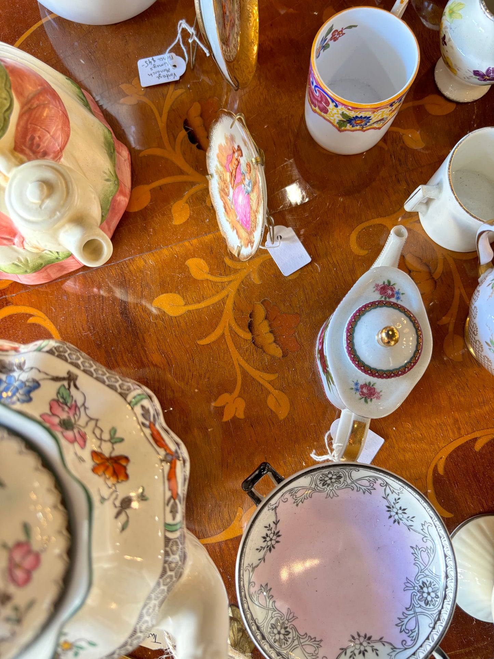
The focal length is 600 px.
[INFO] true length of the handwritten price tag at column 160, row 69: 35 millimetres.
[INFO] the oval porcelain portrait plate at column 236, row 185 major axis length: 94 millimetres.
[INFO] the small white teapot with roses at column 373, row 348 length: 147 millimetres.
